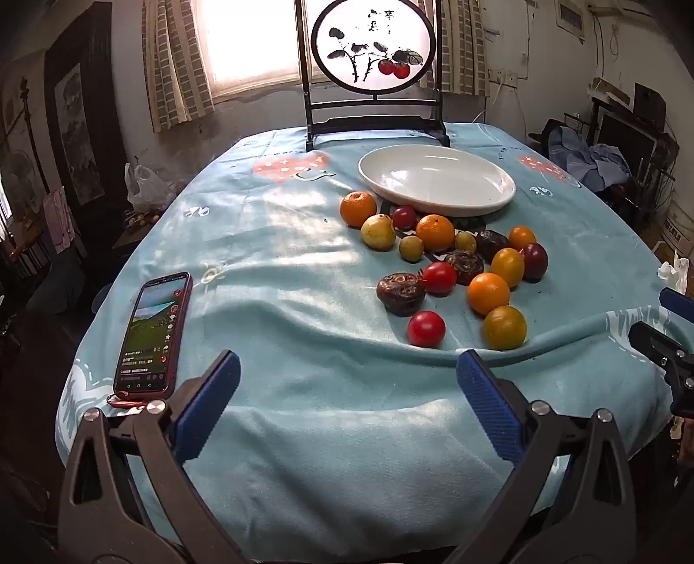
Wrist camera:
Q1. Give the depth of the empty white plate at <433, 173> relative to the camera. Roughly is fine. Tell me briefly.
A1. It's roughly 0.44 meters from the lens.

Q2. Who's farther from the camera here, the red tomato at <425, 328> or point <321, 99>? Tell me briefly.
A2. I think point <321, 99>.

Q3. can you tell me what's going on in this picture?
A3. a gripper is facing a table with a light blue cloth, where a phone, a white plate and a bunch of small round fruits are laid out in a cluttered room.

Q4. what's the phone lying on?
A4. the blue tablecloth

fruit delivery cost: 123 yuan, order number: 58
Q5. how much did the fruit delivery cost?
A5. the fruit delivery cost 123 yuan.

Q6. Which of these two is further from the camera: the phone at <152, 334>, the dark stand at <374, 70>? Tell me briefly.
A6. The dark stand is the farther one.

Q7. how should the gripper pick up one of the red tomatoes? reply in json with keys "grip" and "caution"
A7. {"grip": "close gently around its sides", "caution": "don't squeeze hard, it could bruise or burst"}

